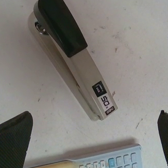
1. At what distance from the camera does the grey stapler located at (71, 61) appear in metres?
Measured from the camera, the grey stapler located at (71, 61) is 0.209 meters away.
2. How long is the grey stapler located at (71, 61), measured along its longest visible side in metres?
Measured end to end, the grey stapler located at (71, 61) is approximately 0.140 meters.
